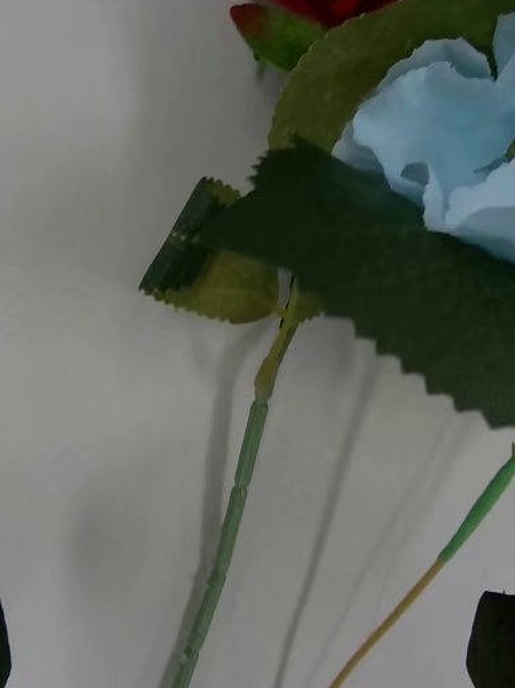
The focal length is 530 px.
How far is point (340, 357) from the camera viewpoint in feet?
0.574

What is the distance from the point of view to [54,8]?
0.408ft

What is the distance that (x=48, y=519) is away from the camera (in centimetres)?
15.4

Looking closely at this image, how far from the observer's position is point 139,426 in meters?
0.157

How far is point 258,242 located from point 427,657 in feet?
0.763

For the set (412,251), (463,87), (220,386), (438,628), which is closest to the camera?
(412,251)

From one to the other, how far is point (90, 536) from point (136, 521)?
0.58 inches

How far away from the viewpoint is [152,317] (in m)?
0.150

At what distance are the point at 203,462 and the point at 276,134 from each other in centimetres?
10.2

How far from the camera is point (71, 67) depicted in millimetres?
129

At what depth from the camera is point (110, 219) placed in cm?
14.0

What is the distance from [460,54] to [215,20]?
69 mm

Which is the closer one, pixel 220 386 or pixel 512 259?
pixel 512 259

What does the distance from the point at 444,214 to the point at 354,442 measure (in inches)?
4.67

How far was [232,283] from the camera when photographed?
0.127 m

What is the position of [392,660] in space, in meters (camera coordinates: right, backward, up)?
(0.058, -0.221, -0.135)

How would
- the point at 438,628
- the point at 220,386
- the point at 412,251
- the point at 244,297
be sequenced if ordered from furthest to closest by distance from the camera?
the point at 438,628 > the point at 220,386 > the point at 244,297 > the point at 412,251

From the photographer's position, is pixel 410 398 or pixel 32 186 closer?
pixel 32 186

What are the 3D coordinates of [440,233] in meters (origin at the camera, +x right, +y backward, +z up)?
(0.027, -0.077, 0.016)

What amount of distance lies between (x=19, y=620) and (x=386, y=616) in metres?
0.140

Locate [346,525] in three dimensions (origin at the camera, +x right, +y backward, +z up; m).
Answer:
(0.033, -0.194, -0.067)

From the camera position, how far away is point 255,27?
0.357ft

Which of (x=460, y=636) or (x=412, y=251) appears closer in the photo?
(x=412, y=251)
